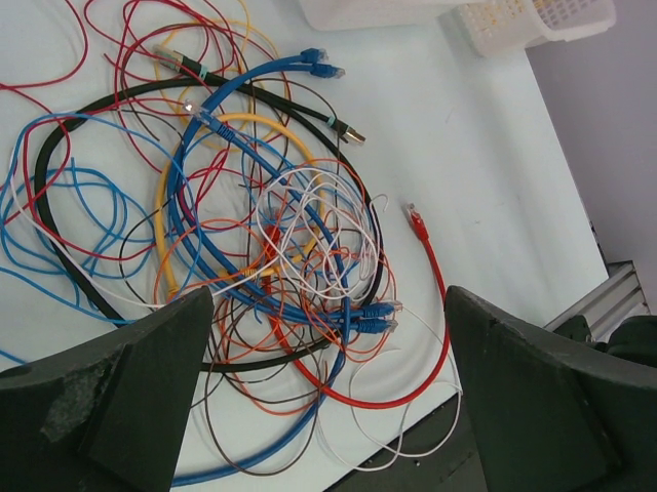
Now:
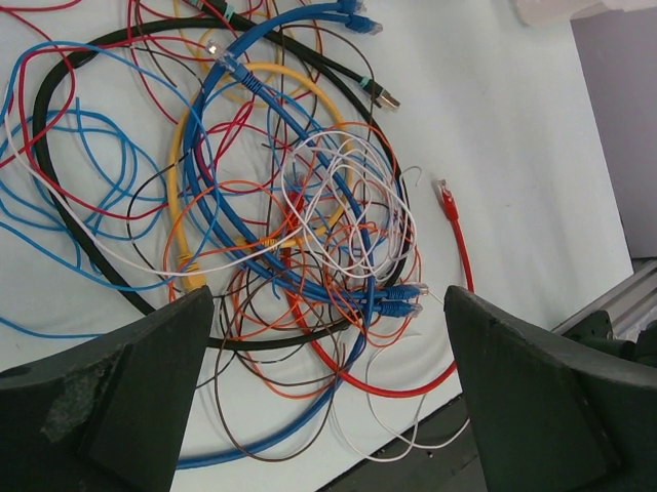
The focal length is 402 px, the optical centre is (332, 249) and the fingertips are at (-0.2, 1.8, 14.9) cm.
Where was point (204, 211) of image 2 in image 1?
[188, 248]
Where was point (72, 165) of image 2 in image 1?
[69, 216]
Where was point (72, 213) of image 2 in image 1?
[70, 258]
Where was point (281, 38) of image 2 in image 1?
[252, 89]
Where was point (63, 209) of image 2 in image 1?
[62, 255]
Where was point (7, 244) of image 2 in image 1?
[15, 288]
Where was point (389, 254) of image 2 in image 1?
[361, 276]
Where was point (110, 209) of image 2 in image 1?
[104, 253]
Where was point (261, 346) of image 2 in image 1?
[247, 368]
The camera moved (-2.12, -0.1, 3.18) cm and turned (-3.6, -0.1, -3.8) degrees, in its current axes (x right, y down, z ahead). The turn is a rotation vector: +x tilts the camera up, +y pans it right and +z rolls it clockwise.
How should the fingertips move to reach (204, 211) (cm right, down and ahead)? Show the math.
Match in image 1: (188, 248)
Lens distortion: small, but the point shifts too little to triangulate reliably
Estimated depth ≈ 27.1 cm
Right of the camera = (x − centre x) × depth / focal length = (204 − 332) × 27.1 / 402 = -8.6 cm
Down from the camera = (y − centre y) × depth / focal length = (211 − 249) × 27.1 / 402 = -2.6 cm
From the fingertips = (right, down, depth) − fingertips = (-8.6, -2.6, 27.1) − (-0.2, 1.8, 14.9) = (-8.4, -4.4, 12.2) cm
Between the fingers? no
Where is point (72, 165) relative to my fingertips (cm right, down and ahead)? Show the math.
Match in image 1: (69, 216)
Lens distortion: small
Corrected for the turn = (69, 216) rotated by (3.6, 0.1, 3.8) degrees = (71, 173)
Parallax in y = 173 − 165 = 8 px, too small to triangulate
Estimated depth ≈ 24.6 cm
Right of the camera ≈ -16.1 cm
Down from the camera ≈ -5.2 cm
From the fingertips = (right, down, depth) − fingertips = (-16.1, -5.2, 24.6) − (-0.2, 1.8, 14.9) = (-15.9, -7.0, 9.7) cm
Between the fingers? no
